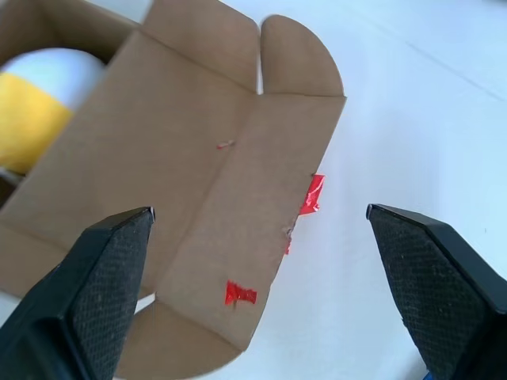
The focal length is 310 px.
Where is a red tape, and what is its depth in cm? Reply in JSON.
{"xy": [234, 293], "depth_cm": 16.5}
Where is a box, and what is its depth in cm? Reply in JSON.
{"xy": [217, 235], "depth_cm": 18.9}
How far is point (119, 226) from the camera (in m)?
0.076
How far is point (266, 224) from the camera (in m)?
0.182
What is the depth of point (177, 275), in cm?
18.2
